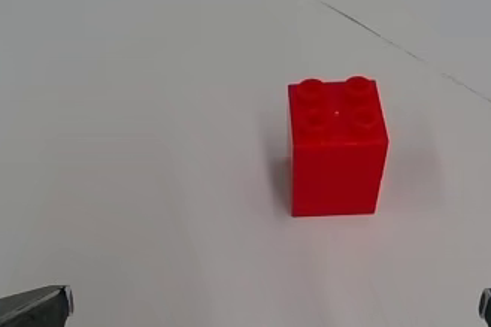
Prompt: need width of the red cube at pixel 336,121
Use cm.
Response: I'd put it at 3.1 cm.

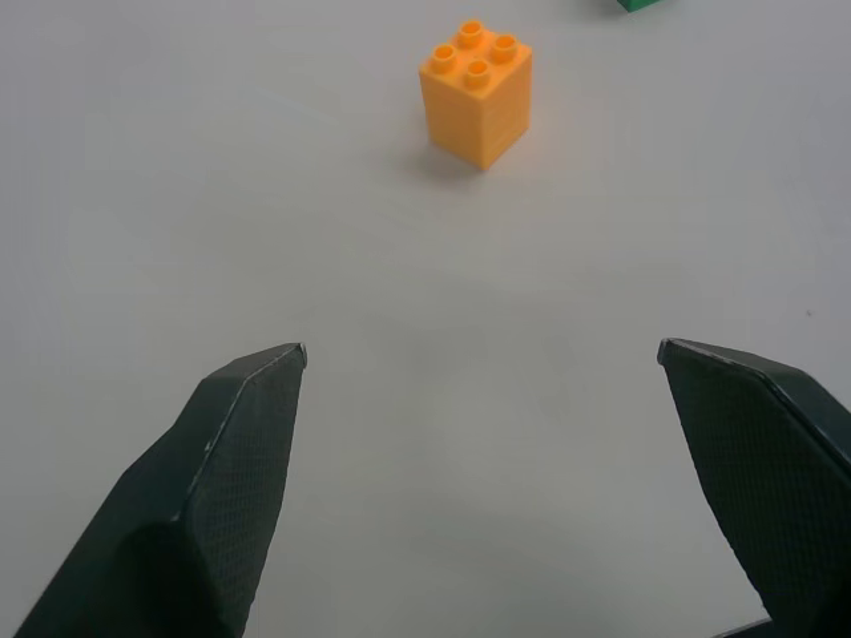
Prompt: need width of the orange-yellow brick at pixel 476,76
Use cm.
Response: I'd put it at 4.4 cm.

